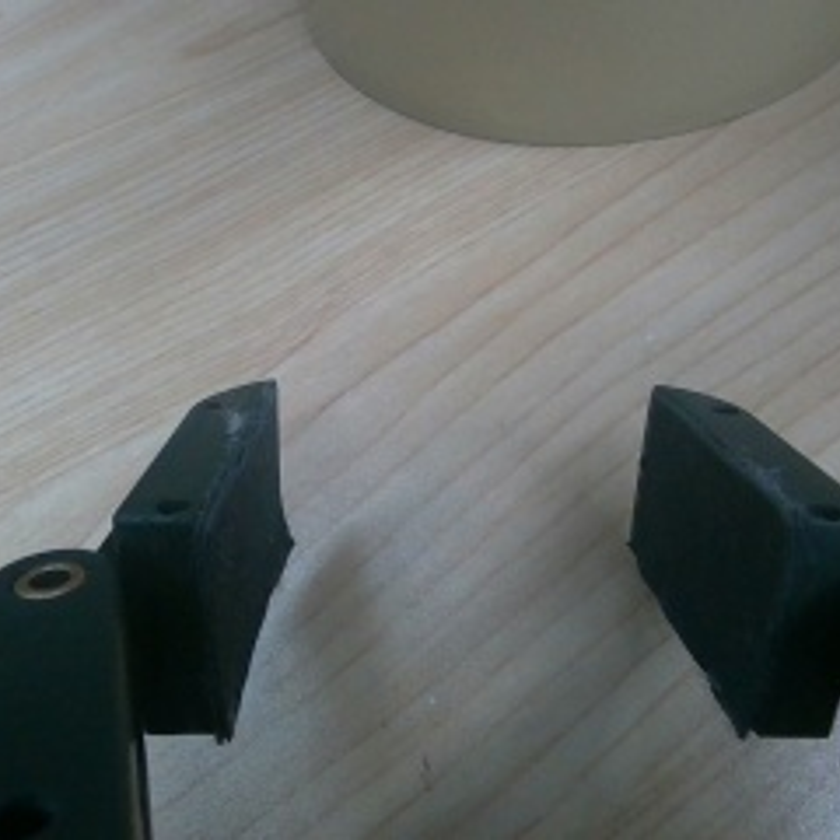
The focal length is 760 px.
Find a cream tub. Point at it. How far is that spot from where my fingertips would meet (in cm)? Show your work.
Where the fingertips would meet: pixel (456, 471), depth ≈ 11.4 cm
Cream tub: pixel (589, 61), depth ≈ 13.5 cm
Ahead = object depth − fingertip depth = 13.5 − 11.4 = 2.1 cm
Right of the fingertips ≈ 2.6 cm
Down from the fingertips ≈ -7.2 cm
Straight-line distance = √(ahead² + right² + down²) = √(2.1² + 2.6² + (-7.2)²) = 7.9 cm
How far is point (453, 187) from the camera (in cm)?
15.1
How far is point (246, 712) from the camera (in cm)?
10.9
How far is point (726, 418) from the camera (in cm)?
8.5
